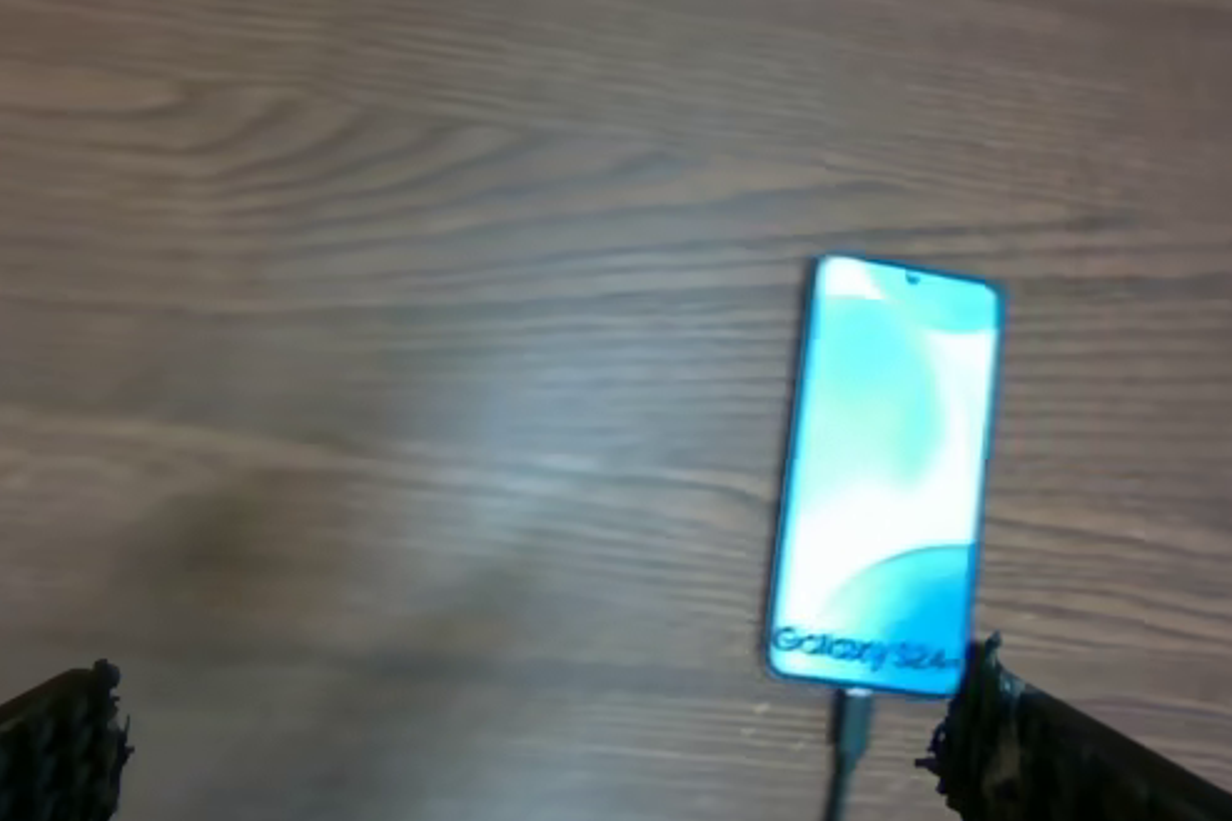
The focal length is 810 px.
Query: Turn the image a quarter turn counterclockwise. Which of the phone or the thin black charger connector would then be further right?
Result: The thin black charger connector
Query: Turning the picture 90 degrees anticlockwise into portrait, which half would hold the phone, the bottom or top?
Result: Top
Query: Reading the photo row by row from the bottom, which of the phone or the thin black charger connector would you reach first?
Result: The thin black charger connector
